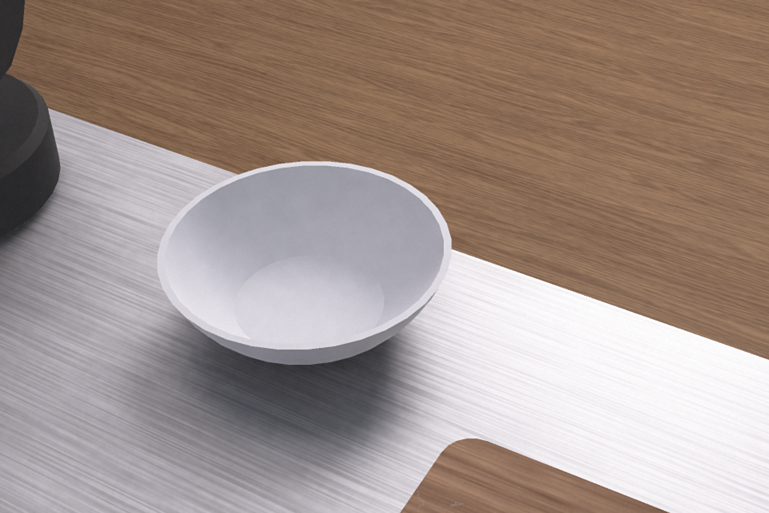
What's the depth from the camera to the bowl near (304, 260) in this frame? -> Approximately 53.1 cm.
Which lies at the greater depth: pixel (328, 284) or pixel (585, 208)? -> Pixel (585, 208).
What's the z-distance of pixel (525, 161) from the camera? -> Approximately 177.6 cm.
